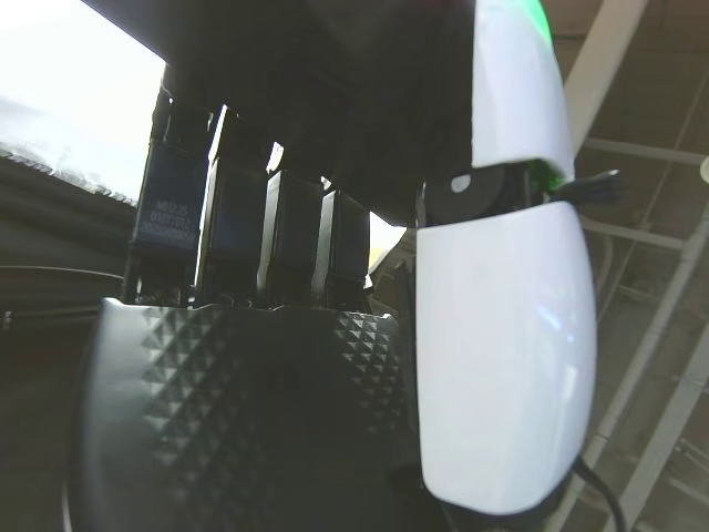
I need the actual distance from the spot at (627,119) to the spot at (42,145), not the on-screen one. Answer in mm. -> 2536 mm
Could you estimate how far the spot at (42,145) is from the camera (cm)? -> 31.5 cm
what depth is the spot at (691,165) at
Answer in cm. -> 186.6 cm
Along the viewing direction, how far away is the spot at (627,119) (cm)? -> 198.1 cm
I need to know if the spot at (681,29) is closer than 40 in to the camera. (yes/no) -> no
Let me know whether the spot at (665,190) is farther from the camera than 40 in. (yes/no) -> yes
